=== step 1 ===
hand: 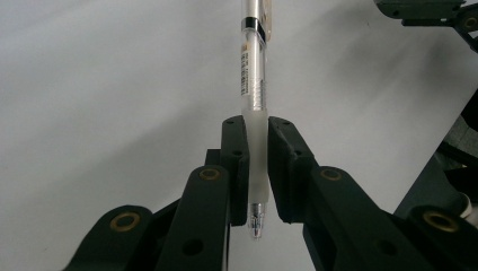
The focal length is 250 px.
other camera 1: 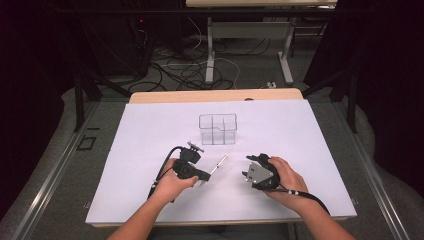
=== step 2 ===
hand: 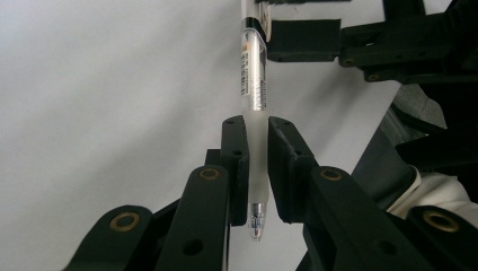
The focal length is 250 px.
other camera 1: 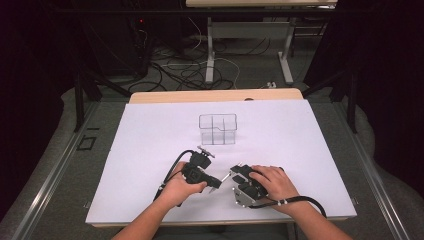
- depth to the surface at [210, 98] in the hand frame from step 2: 15 centimeters
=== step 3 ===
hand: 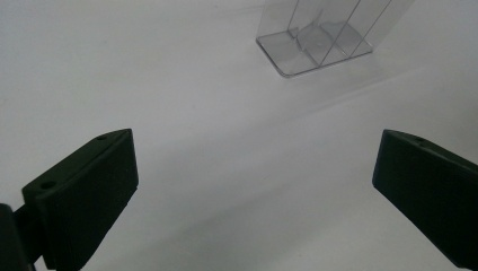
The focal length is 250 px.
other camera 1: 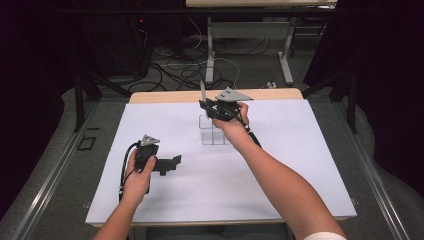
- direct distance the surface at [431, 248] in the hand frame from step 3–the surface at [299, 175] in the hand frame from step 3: 10 centimeters
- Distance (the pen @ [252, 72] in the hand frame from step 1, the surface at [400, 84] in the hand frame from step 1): 17 centimeters
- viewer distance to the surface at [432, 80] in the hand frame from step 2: 13 centimeters
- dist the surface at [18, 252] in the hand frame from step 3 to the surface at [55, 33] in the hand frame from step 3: 24 centimeters
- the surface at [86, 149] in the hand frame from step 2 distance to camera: 12 centimeters
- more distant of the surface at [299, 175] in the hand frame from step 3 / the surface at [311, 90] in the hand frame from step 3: the surface at [311, 90] in the hand frame from step 3
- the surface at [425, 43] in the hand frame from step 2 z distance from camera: 12 centimeters
